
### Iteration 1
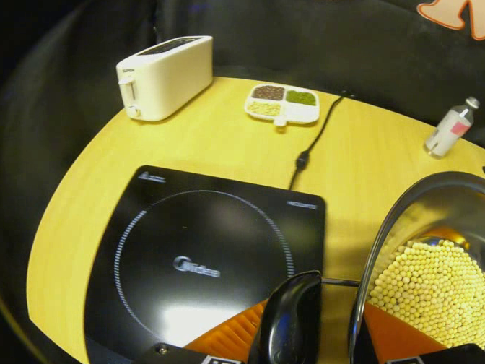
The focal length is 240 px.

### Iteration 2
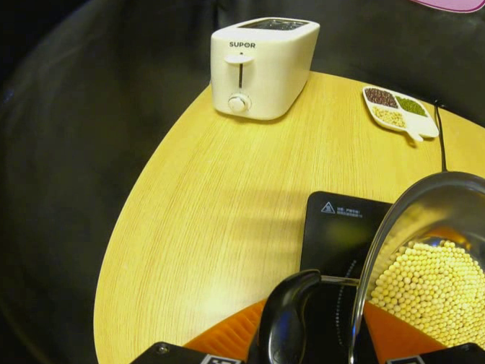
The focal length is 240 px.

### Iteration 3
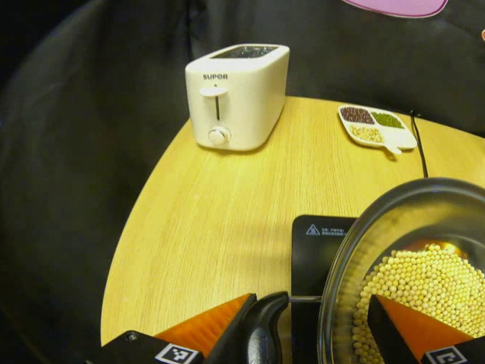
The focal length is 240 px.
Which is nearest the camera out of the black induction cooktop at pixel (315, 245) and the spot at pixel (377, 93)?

black induction cooktop at pixel (315, 245)

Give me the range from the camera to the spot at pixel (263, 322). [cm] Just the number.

10

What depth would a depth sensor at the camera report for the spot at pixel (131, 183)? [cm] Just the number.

42

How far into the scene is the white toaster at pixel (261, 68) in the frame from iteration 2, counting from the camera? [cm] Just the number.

27

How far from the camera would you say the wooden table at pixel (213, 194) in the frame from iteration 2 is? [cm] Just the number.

28

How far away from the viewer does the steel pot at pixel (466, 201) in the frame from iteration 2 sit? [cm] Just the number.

13

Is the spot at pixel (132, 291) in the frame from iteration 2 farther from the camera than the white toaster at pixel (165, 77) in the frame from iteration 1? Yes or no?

no

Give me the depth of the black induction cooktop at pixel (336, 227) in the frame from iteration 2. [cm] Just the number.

19

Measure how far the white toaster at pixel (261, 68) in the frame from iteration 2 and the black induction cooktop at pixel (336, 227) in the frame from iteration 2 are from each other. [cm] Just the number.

24

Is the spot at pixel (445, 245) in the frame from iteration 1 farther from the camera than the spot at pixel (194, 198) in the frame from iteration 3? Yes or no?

no

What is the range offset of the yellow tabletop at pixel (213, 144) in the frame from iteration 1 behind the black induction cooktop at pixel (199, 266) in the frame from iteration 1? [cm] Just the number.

20

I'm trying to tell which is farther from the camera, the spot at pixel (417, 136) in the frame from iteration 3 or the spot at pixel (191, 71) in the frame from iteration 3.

spot at pixel (417, 136) in the frame from iteration 3

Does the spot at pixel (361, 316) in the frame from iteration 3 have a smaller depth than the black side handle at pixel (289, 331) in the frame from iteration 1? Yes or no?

no

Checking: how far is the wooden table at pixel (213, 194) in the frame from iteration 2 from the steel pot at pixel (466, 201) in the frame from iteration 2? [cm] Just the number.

27

